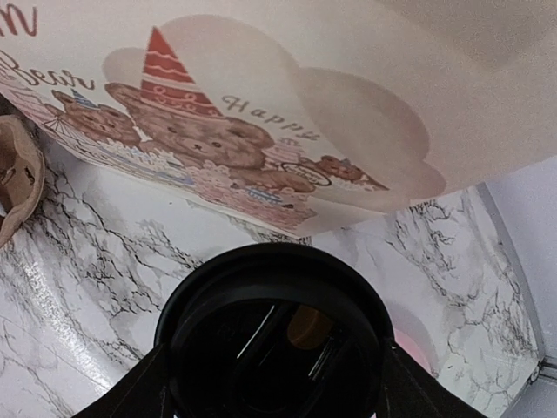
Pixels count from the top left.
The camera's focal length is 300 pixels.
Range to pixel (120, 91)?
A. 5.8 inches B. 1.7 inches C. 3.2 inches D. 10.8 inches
C
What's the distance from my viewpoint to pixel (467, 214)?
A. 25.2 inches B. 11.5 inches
B
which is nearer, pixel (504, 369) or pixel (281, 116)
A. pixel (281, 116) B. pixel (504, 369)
A
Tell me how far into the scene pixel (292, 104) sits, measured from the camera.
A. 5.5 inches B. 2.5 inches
B
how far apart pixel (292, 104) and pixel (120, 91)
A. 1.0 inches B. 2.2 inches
B
